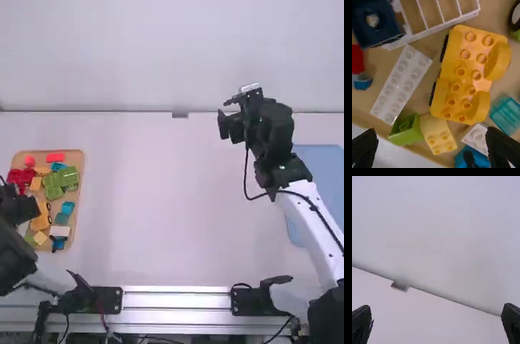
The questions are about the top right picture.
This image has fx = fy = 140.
### In the wrist camera's image, what's the vertical gap between the yellow car block seen at 461,74 and the gripper's pointing direction? In millimeters, please. Return JSON. Count up as positive.
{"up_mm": 26}

### I need the offset from my fingertips to the small white block seen at 477,138 along my own left/right, up/down and forward/back axes. In millimeters, please. Return JSON. Positive means right and up and forward.
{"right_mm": 58, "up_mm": -64, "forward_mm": 55}

### how far till the fingertips are even with the yellow car block seen at 461,74
In millimeters, please. Return JSON.
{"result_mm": 47}

